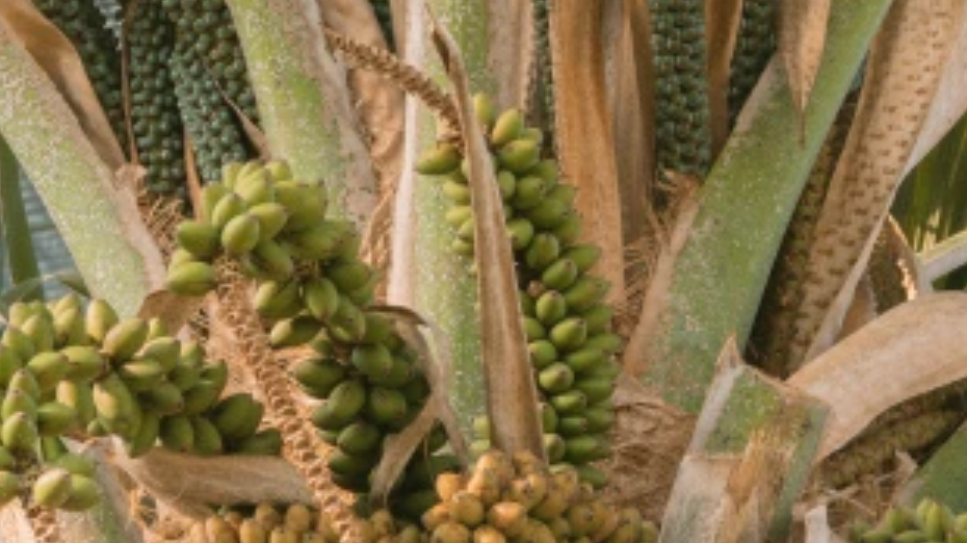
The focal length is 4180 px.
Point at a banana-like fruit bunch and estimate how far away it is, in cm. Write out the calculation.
Position in the image: (547, 282)
Edges: (481, 95), (600, 479)
Size in the image = √((600 - 481)² + (479 - 95)²) = 402 px
Actual size ≈ 21.0 cm
Distance from the camera = focal length · actual size / size in the image = 4180 · 21.0 / 402 = 218.4 cm
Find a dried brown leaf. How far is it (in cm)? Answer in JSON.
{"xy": [578, 26], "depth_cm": 240.5}
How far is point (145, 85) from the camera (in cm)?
244.8
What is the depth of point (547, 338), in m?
2.186
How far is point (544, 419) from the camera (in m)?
2.194
